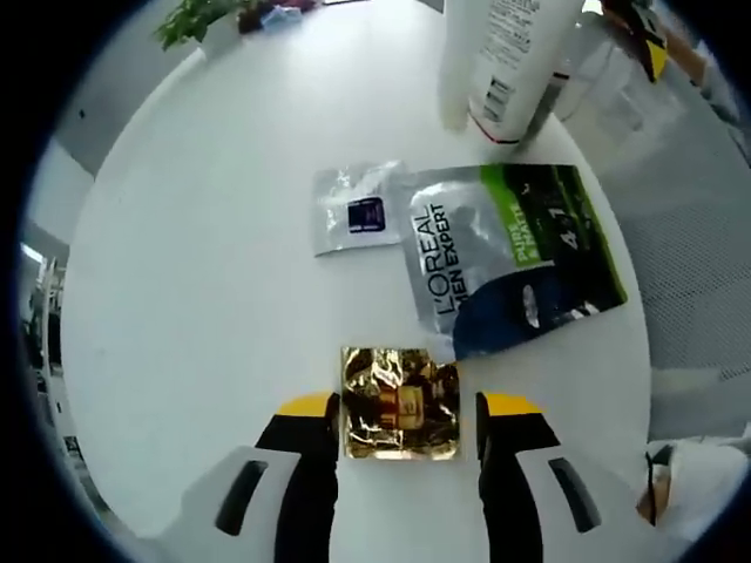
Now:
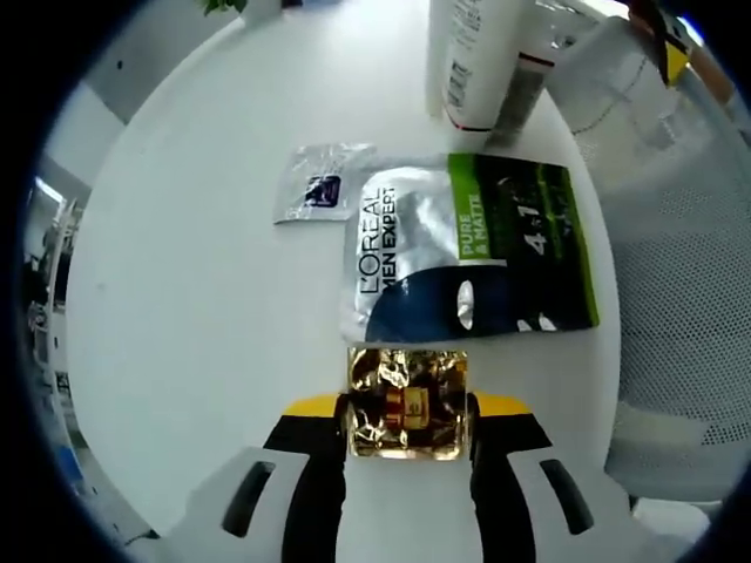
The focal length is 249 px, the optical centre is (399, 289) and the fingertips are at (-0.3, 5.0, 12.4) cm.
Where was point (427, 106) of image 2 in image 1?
[443, 119]
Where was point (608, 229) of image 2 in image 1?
[615, 213]
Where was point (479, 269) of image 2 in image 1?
[534, 272]
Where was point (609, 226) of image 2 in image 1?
[614, 210]
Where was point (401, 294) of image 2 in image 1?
[475, 308]
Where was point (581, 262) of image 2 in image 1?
[603, 249]
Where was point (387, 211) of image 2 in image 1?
[442, 229]
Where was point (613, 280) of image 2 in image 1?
[628, 259]
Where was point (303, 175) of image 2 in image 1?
[338, 200]
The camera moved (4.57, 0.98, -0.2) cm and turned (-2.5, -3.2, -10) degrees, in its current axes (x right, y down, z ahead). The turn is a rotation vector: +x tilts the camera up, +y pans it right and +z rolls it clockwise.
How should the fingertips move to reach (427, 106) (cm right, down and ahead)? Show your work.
Same point in image 1: (443, 119)
Lens distortion: too large to triangulate
Depth by eye ≈ 15.5 cm
Right of the camera ≈ 2.2 cm
Down from the camera ≈ -14.3 cm
From the fingertips = (right, down, depth) − fingertips = (2.2, -14.3, 15.5) − (-0.3, 5.0, 12.4) = (2.5, -19.3, 3.1) cm
Between the fingers? no
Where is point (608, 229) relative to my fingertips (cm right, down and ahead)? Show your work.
Same point in image 1: (615, 213)
Lens distortion: too large to triangulate
Depth by eye ≈ 14.1 cm
Right of the camera ≈ 16.5 cm
Down from the camera ≈ -4.8 cm
From the fingertips = (right, down, depth) − fingertips = (16.5, -4.8, 14.1) − (-0.3, 5.0, 12.4) = (16.8, -9.8, 1.7) cm
Between the fingers? no
